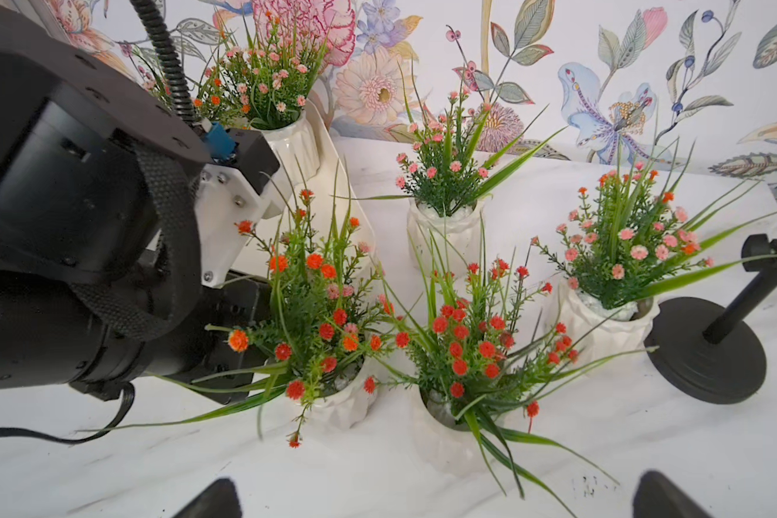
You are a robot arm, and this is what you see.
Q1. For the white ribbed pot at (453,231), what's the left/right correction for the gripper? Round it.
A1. right 2 cm

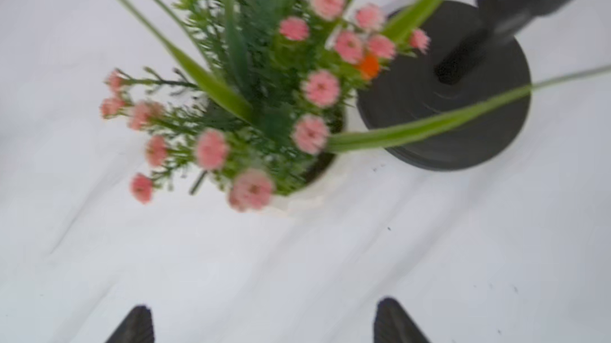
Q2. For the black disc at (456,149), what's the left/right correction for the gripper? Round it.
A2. right 12 cm

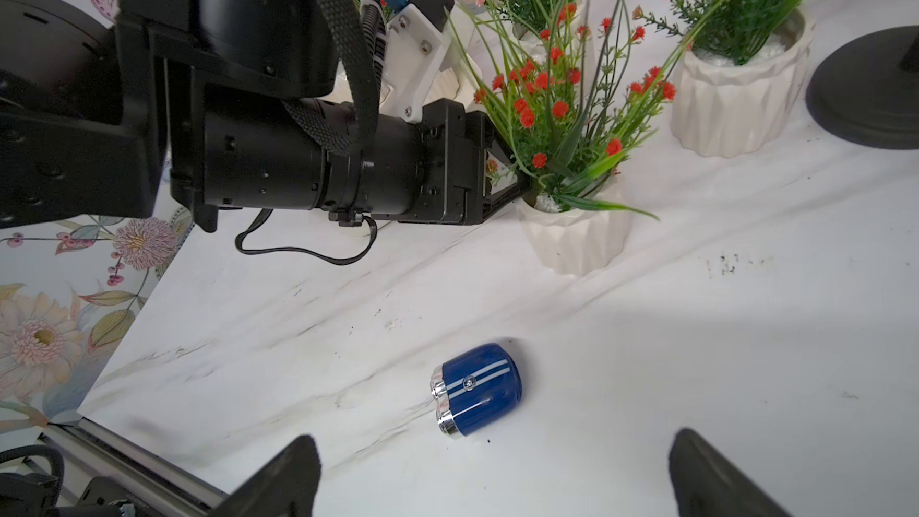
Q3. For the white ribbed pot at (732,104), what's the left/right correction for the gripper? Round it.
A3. right 19 cm

